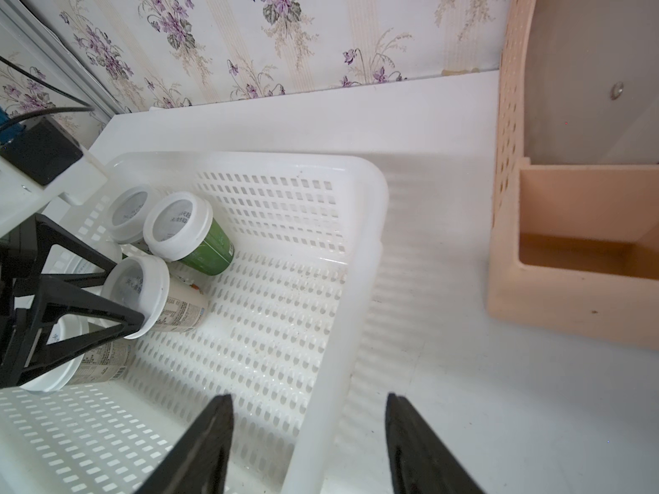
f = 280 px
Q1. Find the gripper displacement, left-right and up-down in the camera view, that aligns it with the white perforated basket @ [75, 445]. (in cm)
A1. left by 17.4 cm, down by 13.2 cm

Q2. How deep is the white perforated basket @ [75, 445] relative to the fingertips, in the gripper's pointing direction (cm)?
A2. around 6.6 cm

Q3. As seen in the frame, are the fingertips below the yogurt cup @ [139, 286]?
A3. yes

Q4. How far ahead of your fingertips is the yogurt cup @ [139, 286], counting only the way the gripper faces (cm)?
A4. around 15.9 cm

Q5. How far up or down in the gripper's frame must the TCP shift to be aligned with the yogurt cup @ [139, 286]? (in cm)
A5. down by 5.8 cm

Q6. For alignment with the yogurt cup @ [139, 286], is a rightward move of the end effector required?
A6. no

